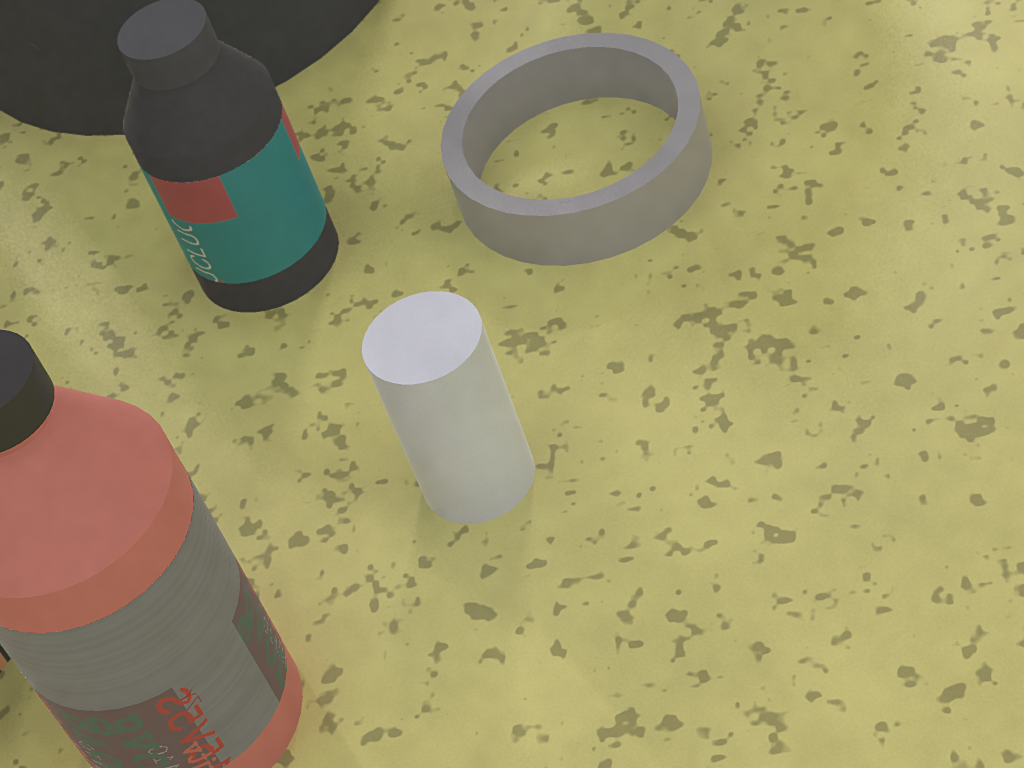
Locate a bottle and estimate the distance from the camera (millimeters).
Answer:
(223, 161), 695 millimeters

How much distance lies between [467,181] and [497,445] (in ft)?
0.404

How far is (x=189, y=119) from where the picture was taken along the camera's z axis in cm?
68.8

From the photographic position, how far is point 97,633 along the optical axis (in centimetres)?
55.0

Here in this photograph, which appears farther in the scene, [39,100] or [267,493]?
[39,100]

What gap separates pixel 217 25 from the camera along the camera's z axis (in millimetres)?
797

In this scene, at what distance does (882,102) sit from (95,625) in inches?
13.42

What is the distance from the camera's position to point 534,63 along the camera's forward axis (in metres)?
0.762

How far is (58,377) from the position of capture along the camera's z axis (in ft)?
2.456

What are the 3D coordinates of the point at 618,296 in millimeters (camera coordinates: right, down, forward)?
(35, -29, 709)

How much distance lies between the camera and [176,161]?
2.276 feet

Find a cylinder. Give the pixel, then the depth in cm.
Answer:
(449, 406), 62.0 cm

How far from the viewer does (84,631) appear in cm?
54.9

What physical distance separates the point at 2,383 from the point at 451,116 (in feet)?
0.887

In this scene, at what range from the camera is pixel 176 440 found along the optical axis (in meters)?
0.714

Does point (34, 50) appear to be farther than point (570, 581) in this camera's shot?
Yes

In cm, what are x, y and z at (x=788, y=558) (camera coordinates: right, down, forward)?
(8.0, 5.1, 62.3)

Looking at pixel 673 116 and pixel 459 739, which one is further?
pixel 673 116

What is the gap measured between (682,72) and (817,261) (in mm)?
88
